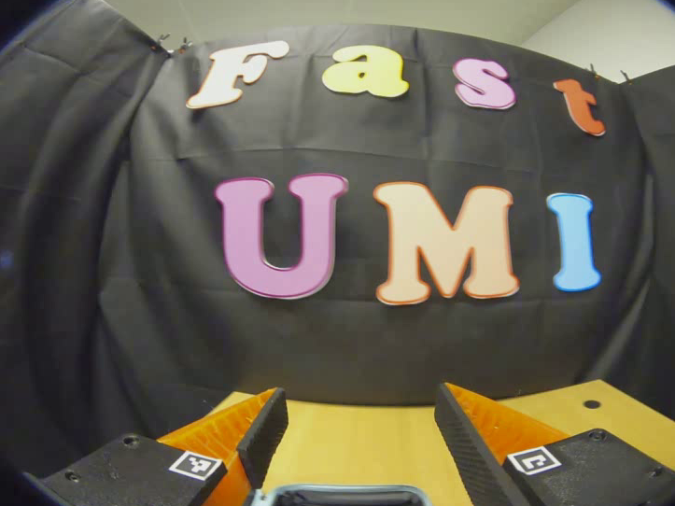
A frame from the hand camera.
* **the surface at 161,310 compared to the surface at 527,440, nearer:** The surface at 527,440.
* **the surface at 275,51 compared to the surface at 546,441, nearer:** The surface at 546,441.
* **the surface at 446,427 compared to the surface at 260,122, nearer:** The surface at 446,427.
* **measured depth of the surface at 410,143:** 632 millimetres.
